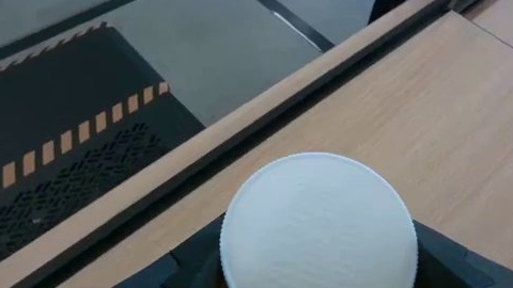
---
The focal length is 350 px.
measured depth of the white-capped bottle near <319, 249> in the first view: 7.5 centimetres
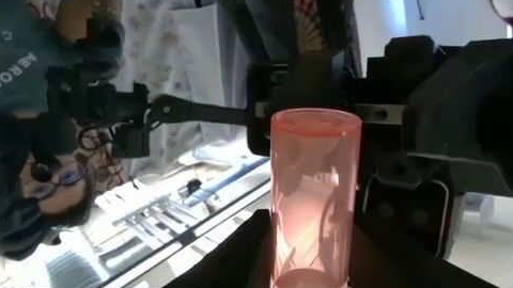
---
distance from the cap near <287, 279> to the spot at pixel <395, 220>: 11.7 centimetres
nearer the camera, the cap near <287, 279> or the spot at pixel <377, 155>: the cap near <287, 279>
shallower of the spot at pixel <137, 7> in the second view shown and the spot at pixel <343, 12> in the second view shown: the spot at pixel <343, 12> in the second view shown
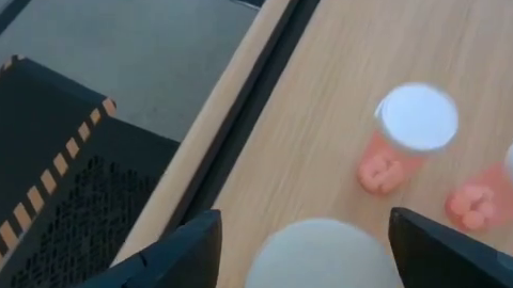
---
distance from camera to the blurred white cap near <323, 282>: 9.3 centimetres
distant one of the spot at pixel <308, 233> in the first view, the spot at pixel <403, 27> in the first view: the spot at pixel <403, 27> in the first view
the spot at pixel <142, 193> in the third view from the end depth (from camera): 19.3 centimetres
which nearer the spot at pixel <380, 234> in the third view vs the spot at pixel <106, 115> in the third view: the spot at pixel <380, 234> in the third view
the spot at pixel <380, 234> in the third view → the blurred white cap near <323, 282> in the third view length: 7.8 centimetres
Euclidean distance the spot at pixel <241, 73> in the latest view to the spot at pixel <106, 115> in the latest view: 111.4 centimetres
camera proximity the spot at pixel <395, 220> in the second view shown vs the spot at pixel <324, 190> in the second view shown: the spot at pixel <324, 190> in the second view shown
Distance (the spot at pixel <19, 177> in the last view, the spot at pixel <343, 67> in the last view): 126.1 centimetres
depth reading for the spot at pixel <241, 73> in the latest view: 23.9 centimetres
